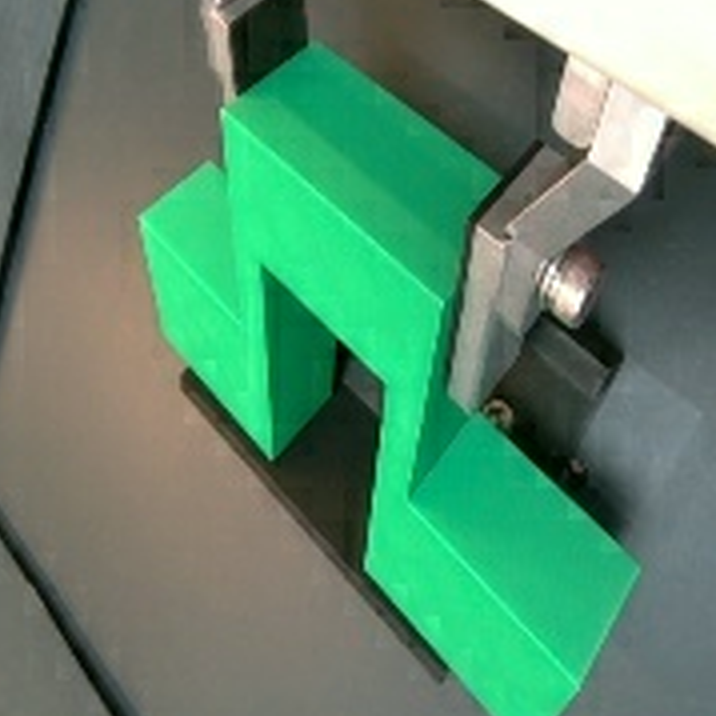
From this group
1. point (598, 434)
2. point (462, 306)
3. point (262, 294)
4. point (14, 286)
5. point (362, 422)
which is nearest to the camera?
point (462, 306)

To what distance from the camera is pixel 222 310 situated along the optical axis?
188 millimetres

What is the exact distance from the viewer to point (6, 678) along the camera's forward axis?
0.989 feet

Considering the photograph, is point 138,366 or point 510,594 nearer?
point 510,594

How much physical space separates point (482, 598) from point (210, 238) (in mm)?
118

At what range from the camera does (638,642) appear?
195 millimetres

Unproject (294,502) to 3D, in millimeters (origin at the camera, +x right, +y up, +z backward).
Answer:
(-21, -36, -204)

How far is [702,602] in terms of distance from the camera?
0.187 metres

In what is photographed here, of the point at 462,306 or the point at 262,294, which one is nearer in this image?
the point at 462,306

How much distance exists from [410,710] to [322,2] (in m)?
0.201

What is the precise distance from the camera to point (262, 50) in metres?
0.146

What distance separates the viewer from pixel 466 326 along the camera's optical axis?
12.0 cm

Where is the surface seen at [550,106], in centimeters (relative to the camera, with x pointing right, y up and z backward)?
(6.0, 6.0, -20.1)

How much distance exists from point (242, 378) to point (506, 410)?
3.31 inches

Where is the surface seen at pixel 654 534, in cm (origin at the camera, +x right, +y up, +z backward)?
(9.0, -4.0, -19.2)

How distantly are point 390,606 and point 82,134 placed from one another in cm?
22.5

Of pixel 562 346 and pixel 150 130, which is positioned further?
pixel 150 130

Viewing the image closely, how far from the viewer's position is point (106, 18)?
28.6 cm

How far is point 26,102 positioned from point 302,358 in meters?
0.196

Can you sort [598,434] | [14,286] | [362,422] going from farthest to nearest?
[14,286] > [362,422] > [598,434]

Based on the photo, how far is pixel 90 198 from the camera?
29.6cm

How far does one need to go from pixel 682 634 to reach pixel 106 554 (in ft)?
0.825

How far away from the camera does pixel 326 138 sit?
14.1 centimetres
